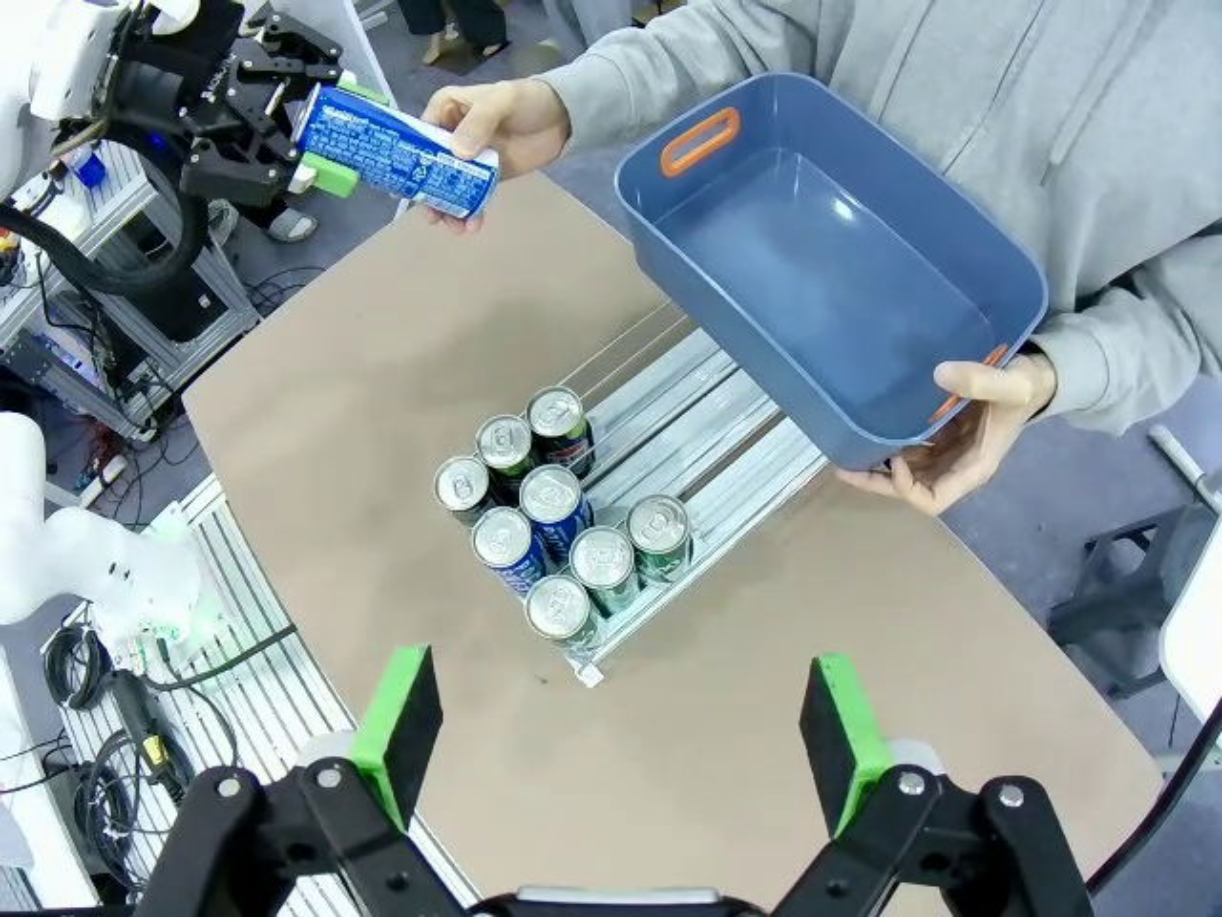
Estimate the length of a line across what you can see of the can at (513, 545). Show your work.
True size: about 4.7 cm
Edges: (491, 568), (531, 528)
Apparent size = sqrt((531 - 491)^2 + (568 - 528)^2) = 57 px
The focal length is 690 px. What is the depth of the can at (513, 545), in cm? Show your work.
Depth = focal length * true size / apparent size = 690 * 4.7 / 57 = 56.9 cm
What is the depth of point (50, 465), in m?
1.888
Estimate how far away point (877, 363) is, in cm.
48.3
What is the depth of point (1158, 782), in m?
0.523
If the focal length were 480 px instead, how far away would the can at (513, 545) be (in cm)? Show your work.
Depth = focal length * true size / apparent size = 480 * 4.7 / 57 = 39.6 cm
